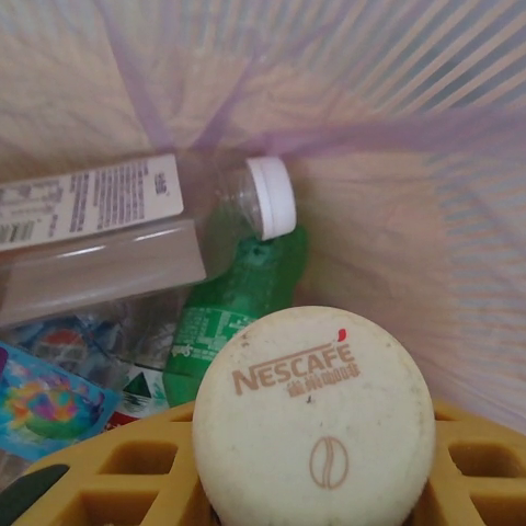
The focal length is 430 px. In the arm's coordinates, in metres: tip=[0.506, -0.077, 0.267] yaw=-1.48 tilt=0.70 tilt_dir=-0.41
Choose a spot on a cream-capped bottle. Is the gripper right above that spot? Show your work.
Cream-capped bottle: pixel (313, 422)
Where the gripper would land: (219, 360)
Error right in the image ≈ -0.015 m, after correcting for the viewing angle (in raw pixels, the point is right of the landing spot)
Error up in the image ≈ 0.008 m, after correcting for the viewing angle (in raw pixels, the point is below the landing spot)
Image right, in the arm's axes = (cos(yaw), sin(yaw)) = (cos(-1.48), sin(-1.48)) = (0.091, -0.996)
Image up, in the arm's axes = (-sin(yaw), cos(yaw)) = (0.996, 0.091)
Move = error right · image right + error up · image up = -0.015 · (0.091, -0.996) + 0.008 · (0.996, 0.091) = (0.007, 0.016) m
Goal = tip + move = (0.506, -0.077) + (0.007, 0.016) = (0.513, -0.061) m
Distance to move = √(0.007² + 0.016²) = 0.017 m
Lined up (within 0.02 m)? 0.017 < 0.02, so yes
